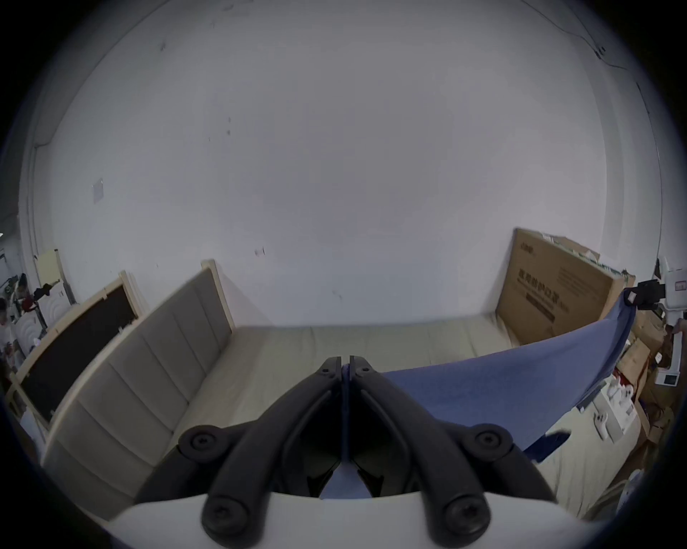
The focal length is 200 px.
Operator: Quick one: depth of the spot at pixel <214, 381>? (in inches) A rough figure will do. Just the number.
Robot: 25
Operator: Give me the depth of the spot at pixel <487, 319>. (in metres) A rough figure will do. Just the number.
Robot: 0.91
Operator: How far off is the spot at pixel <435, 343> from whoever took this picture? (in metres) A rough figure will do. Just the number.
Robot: 0.81
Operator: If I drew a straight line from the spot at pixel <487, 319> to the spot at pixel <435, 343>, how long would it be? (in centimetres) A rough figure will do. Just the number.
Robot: 39
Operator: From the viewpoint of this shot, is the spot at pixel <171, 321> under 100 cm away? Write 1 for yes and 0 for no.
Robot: 1
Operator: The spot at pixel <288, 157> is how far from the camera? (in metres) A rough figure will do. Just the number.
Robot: 0.69
